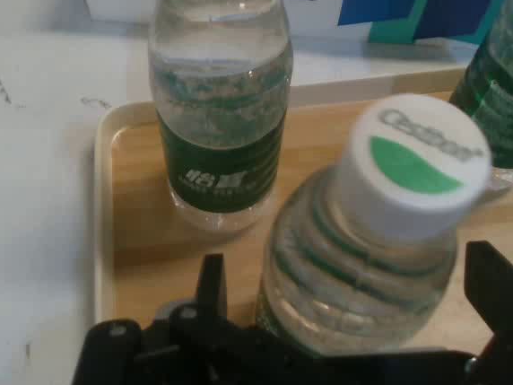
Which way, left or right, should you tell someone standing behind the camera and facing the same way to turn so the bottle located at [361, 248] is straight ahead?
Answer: Right
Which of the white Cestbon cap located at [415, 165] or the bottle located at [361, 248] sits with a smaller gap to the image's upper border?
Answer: The white Cestbon cap
